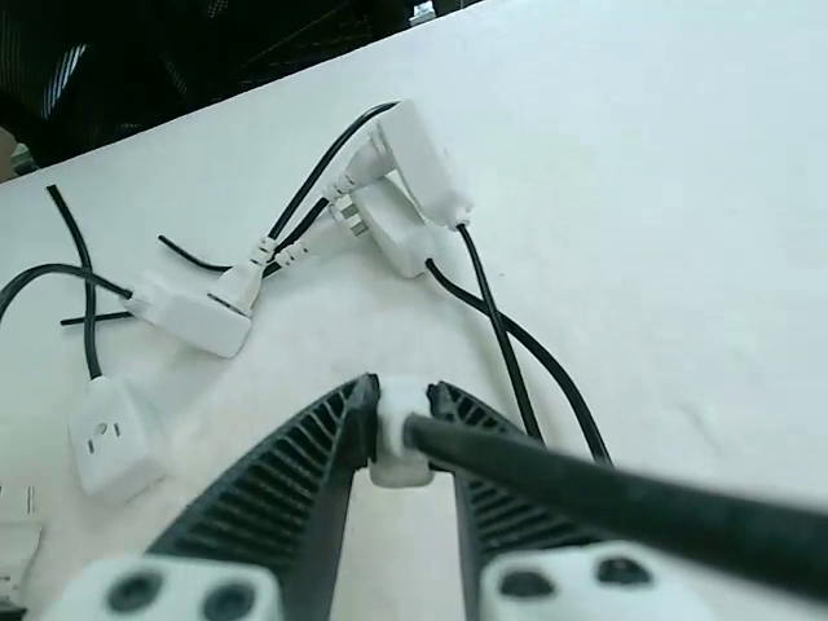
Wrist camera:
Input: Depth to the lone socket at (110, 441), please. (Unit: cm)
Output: 23.4
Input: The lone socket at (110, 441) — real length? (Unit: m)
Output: 0.053
